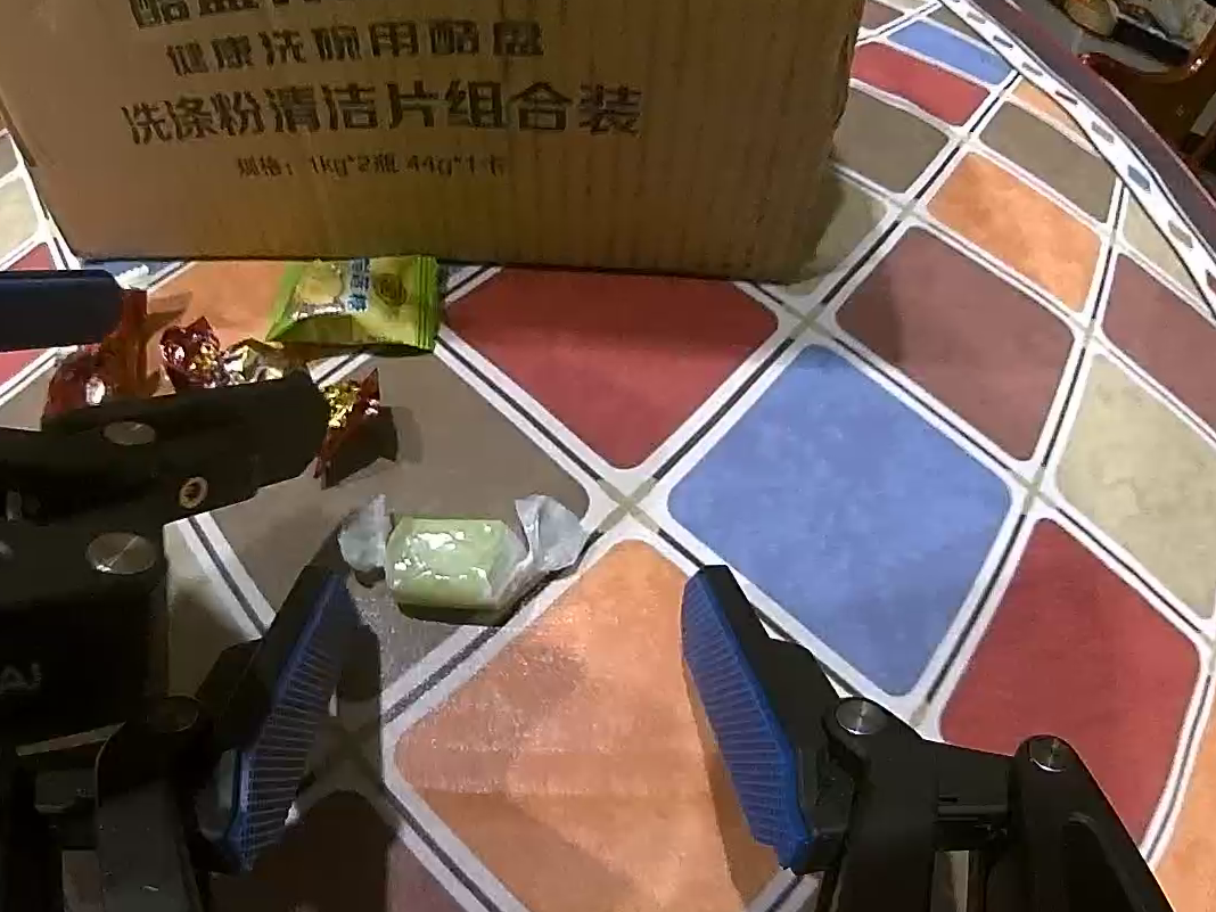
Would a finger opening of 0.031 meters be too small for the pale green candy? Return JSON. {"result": false}
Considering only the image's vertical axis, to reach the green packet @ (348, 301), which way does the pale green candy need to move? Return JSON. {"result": "up"}
